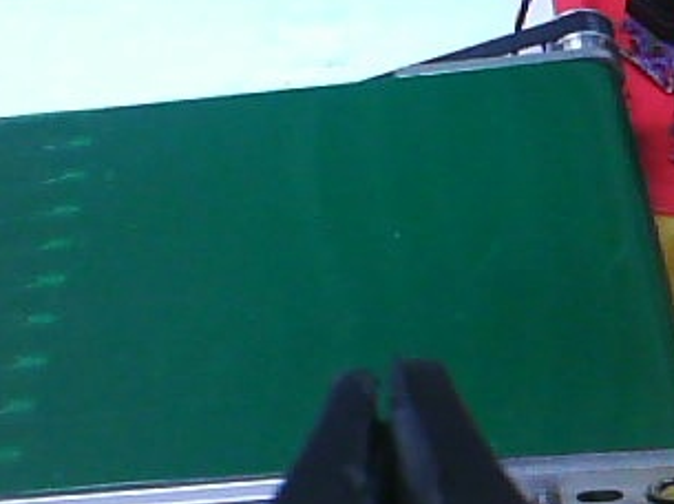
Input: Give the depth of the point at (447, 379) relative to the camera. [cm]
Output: I'd estimate 11.2 cm.
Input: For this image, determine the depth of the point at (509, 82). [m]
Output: Estimated at 0.365 m.
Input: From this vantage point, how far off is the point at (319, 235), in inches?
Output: Around 13.4 in.
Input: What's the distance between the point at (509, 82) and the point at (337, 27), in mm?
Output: About 162 mm.
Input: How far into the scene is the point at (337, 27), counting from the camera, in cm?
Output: It's roughly 50.7 cm from the lens.
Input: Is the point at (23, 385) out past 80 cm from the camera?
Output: No.
